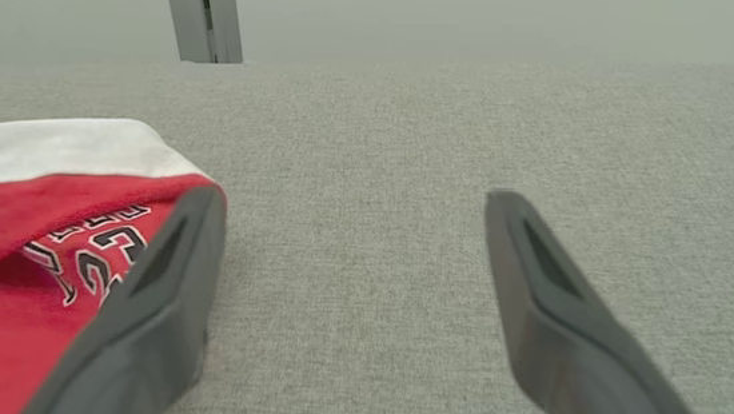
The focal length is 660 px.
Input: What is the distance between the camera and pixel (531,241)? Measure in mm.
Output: 97 mm
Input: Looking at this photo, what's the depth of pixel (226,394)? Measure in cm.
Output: 22.8 cm
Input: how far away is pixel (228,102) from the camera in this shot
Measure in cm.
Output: 40.2 cm
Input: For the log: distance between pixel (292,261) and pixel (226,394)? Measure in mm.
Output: 67 mm
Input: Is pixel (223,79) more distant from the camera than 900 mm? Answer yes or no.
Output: no
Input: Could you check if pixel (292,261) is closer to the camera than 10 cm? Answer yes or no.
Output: no
